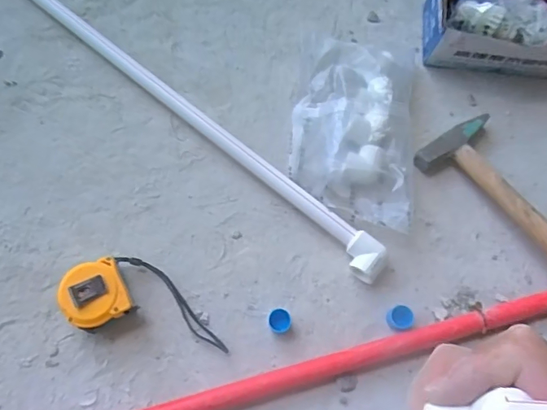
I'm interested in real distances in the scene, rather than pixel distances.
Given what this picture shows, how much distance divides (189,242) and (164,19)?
1.009 ft

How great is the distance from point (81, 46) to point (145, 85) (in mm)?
124

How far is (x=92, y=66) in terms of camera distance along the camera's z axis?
0.586m

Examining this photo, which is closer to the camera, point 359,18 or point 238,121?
point 238,121

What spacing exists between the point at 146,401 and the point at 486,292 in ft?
1.201

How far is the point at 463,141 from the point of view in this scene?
55.6 centimetres

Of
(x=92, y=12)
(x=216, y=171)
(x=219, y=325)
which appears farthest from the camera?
(x=92, y=12)

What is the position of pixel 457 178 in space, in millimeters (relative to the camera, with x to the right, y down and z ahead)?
(212, -31, 558)

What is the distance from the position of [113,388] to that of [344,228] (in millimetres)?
284

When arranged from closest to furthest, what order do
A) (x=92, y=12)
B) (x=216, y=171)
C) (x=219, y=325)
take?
(x=219, y=325) → (x=216, y=171) → (x=92, y=12)

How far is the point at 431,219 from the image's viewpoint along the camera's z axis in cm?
53.6

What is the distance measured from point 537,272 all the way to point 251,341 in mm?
315

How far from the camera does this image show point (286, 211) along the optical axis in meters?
0.532

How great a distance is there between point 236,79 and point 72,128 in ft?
0.681

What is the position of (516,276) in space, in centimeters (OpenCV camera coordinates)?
(26.0, 7.7, 52.2)

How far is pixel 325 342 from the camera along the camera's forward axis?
487mm

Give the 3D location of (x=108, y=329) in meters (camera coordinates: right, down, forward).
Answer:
(-0.167, 0.126, 0.469)

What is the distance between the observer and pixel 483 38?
56.5 centimetres

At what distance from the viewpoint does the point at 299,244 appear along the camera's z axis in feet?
1.714

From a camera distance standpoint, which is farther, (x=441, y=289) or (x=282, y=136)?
(x=282, y=136)

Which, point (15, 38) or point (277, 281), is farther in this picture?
point (15, 38)

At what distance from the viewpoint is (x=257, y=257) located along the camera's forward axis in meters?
0.514

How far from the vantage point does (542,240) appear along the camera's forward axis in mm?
510
